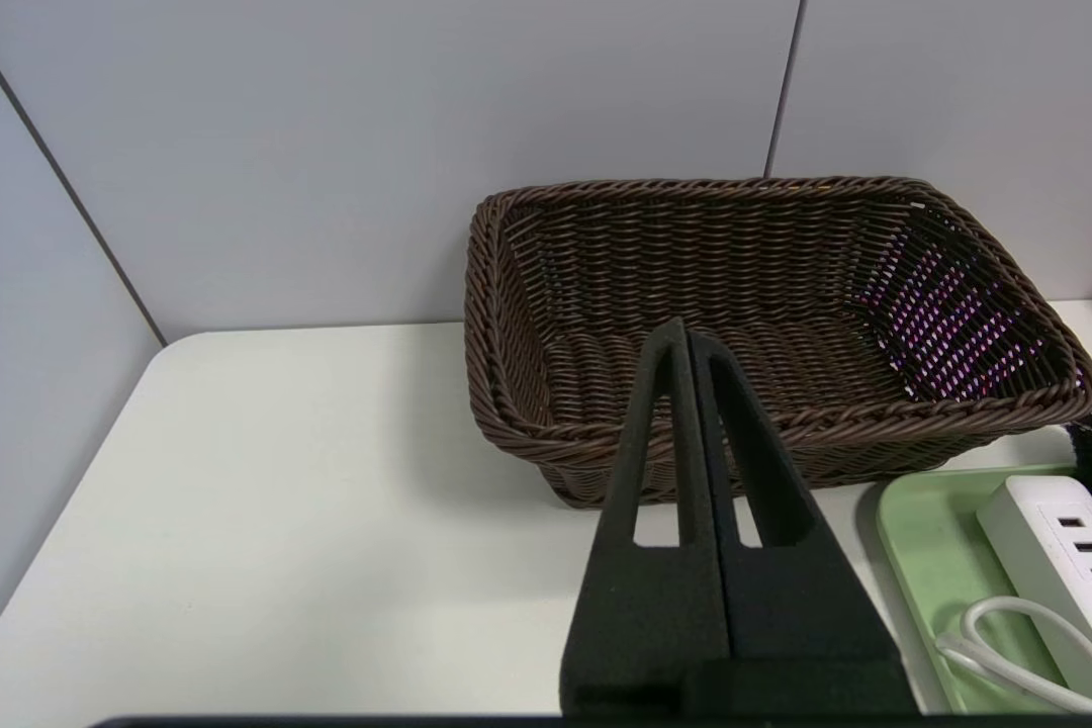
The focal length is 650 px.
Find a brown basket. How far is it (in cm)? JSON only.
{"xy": [772, 274], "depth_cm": 44.3}
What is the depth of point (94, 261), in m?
0.383
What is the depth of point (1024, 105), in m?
0.394
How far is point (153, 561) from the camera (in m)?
0.325
